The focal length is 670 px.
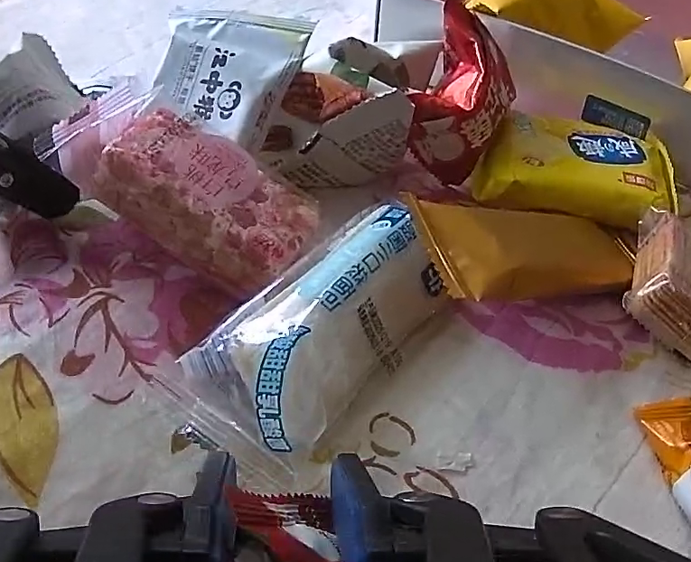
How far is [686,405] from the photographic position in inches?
7.56

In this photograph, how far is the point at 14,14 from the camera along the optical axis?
1.235 feet

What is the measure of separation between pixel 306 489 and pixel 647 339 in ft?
0.420

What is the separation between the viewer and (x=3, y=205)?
183 millimetres

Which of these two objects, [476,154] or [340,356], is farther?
[476,154]

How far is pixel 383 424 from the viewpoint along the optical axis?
0.602ft

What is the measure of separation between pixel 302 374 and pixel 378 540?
0.080 metres

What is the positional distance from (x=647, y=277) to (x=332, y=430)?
0.116 metres

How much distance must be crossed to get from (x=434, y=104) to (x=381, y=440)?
0.125 meters

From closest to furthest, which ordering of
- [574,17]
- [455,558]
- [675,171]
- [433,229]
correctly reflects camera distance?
1. [455,558]
2. [433,229]
3. [675,171]
4. [574,17]

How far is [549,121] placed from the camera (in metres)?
0.265

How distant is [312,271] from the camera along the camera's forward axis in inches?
7.70

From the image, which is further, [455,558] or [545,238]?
[545,238]

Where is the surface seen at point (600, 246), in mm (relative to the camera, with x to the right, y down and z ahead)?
(91, -13, 227)

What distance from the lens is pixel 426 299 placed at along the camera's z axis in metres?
0.209

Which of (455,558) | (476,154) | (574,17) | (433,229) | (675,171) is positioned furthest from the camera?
(574,17)

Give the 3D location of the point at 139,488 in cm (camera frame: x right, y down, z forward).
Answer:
(-5.4, 5.5, 16.5)

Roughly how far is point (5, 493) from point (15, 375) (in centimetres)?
4.1

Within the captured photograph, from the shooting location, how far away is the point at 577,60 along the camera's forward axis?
10.79 inches

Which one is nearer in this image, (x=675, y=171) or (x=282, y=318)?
(x=282, y=318)

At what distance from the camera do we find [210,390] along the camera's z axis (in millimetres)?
177

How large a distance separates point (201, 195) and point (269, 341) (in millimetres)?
56

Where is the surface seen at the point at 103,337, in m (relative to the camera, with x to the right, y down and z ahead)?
(-0.076, 0.017, 0.200)
